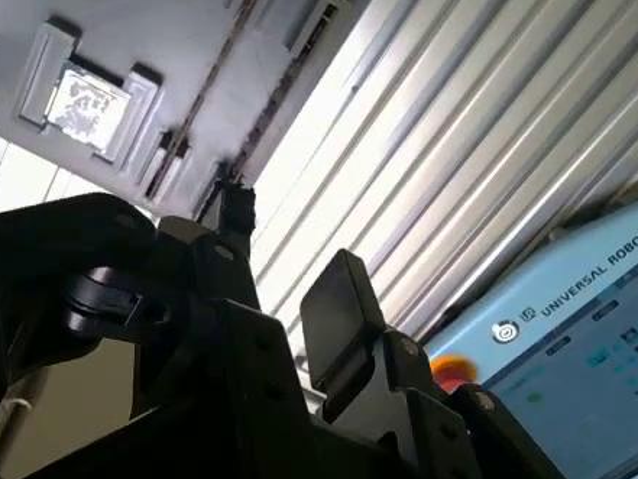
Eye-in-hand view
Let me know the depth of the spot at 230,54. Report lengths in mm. 306 mm
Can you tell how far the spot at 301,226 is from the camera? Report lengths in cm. 36 cm
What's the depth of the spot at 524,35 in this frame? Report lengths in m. 0.33 m
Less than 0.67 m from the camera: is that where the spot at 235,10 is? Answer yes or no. yes
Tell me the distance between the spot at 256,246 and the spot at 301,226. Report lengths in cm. 3 cm
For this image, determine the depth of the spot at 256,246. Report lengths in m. 0.37 m
